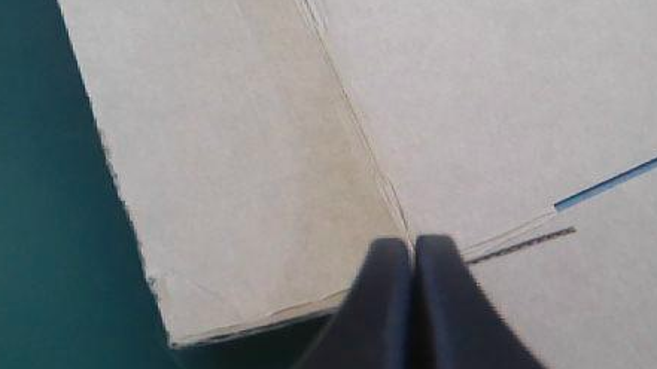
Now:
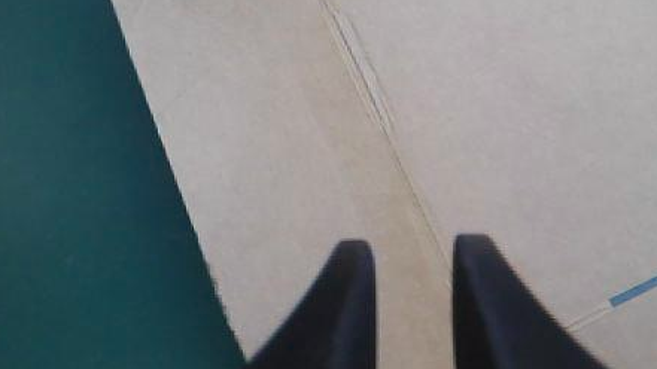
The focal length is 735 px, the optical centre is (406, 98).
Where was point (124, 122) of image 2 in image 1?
[28, 16]
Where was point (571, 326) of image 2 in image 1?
[512, 232]
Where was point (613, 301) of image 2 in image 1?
[557, 206]
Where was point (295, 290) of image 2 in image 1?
[203, 172]
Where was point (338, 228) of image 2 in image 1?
[258, 115]
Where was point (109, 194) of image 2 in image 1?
[4, 89]
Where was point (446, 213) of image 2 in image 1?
[380, 115]
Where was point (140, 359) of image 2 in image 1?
[23, 264]
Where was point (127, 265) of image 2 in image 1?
[17, 164]
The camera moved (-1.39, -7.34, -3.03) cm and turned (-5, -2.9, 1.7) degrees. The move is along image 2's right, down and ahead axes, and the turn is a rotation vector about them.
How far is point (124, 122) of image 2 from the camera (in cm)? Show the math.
Same point in image 1: (28, 16)
Lens distortion: small
Without the rotation = (28, 16) rotated by (5, 2.9, -1.7) degrees = (66, -36)
Shift in y = -36 - 122 = -158 px
Pixels from centre = -36 - 98 = -134 px
Depth = (focal length · move down - pixels from centre · move ahead) / shift = (735 · (-7.34) - (-134) · (-3.03)) / (-158) = (-5394.9 - 406.02) / (-158) = -5800.92 / (-158) = 36.7 cm
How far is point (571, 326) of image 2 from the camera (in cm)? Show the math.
Same point in image 1: (512, 232)
Lens distortion: small
Without the rotation = (512, 232) rotated by (5, 2.9, -1.7) degrees = (552, 164)
Shift in y = 164 - 326 = -162 px
Pixels from centre = 164 - 98 = 66 px
Depth = (focal length · move down - pixels from centre · move ahead) / shift = (735 · (-7.34) - 66 · (-3.03)) / (-162) = (-5394.9 - (-199.98)) / (-162) = -5194.92 / (-162) = 32.1 cm
